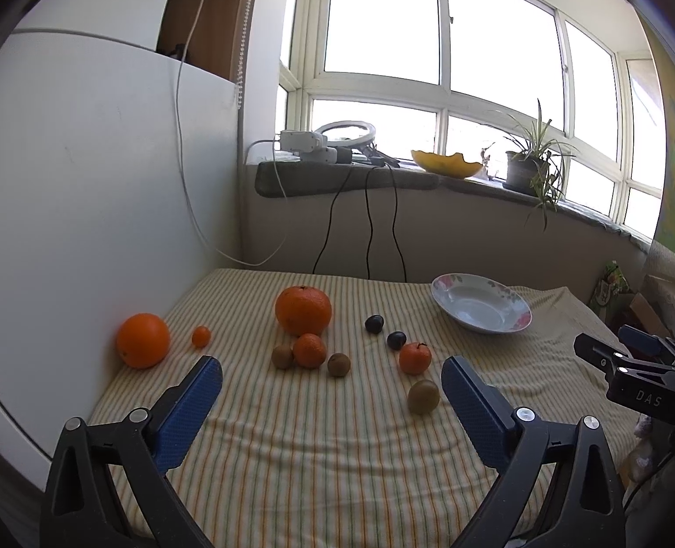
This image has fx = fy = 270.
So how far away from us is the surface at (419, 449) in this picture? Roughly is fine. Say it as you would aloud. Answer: nineteen centimetres
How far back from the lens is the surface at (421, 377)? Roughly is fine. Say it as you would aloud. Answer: twenty-eight centimetres
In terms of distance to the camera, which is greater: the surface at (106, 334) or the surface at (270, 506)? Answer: the surface at (106, 334)
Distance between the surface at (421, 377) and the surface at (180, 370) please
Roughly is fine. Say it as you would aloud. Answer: twenty-seven centimetres
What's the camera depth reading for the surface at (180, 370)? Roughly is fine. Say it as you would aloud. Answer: twenty-five centimetres
